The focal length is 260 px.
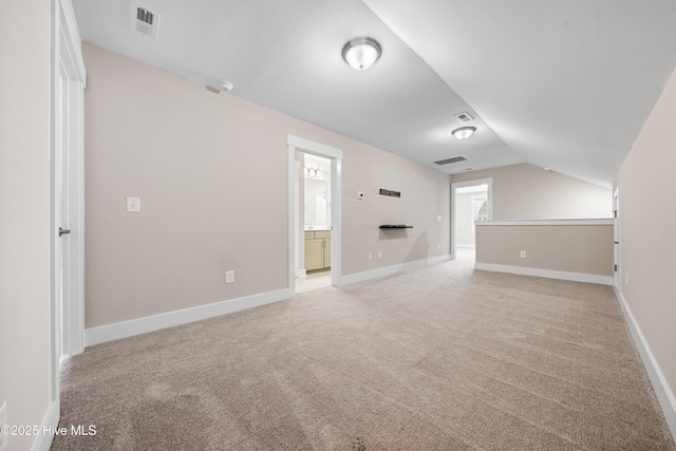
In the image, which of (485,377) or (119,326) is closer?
(485,377)

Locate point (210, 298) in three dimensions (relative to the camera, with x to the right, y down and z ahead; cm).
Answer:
(-128, 73, 262)

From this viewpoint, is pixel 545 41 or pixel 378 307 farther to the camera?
pixel 378 307

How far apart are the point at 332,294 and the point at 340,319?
0.95 meters

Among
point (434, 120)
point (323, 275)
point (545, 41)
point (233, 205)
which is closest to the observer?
point (545, 41)

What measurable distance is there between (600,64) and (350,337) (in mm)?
2403

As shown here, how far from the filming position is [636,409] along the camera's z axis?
1.29m

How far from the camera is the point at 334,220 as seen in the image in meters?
3.96

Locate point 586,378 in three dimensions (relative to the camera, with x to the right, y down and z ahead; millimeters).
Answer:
(1489, 917, 1560)

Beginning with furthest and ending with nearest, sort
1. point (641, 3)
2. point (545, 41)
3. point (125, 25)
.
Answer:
point (125, 25)
point (545, 41)
point (641, 3)

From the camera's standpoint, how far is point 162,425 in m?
1.21

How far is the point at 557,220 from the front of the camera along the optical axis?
14.7ft

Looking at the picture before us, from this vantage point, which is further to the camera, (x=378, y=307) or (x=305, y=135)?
(x=305, y=135)

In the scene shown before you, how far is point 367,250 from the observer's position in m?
4.46

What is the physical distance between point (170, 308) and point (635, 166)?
4.36m

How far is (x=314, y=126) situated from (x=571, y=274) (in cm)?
480

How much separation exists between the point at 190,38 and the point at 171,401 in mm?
2393

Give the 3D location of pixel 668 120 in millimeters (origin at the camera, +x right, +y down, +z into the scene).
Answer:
(1776, -563, 1401)

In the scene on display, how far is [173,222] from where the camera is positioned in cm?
241

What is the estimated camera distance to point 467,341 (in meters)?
2.04

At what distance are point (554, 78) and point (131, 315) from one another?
374cm

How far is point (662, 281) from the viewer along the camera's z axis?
1.44 metres

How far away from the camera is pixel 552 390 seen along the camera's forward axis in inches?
57.1
